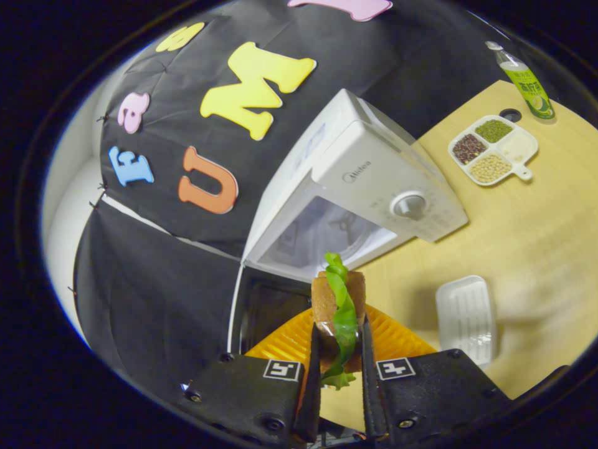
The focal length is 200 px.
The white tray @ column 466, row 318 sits 17.4 cm from the camera.
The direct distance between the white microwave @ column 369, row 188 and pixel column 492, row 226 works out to 21.7 cm.
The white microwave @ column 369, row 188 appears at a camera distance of 21.0 cm.
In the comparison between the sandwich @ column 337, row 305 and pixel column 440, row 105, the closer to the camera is the sandwich @ column 337, row 305.
